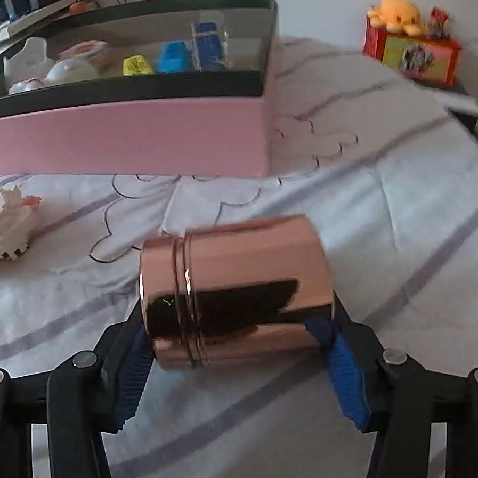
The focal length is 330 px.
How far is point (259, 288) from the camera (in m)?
0.085
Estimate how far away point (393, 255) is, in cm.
12.7
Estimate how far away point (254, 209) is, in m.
0.150
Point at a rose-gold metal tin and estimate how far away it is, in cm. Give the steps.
Location: (226, 294)
Opposite edges: (141, 307), (330, 278)
Apparent size = sqrt((330 - 141)^2 + (307 - 278)^2) = 191 px
Physical size ≈ 5.2 cm
Depth = focal length * physical size / apparent size = 330 * 5.2 / 191 = 9.0 cm
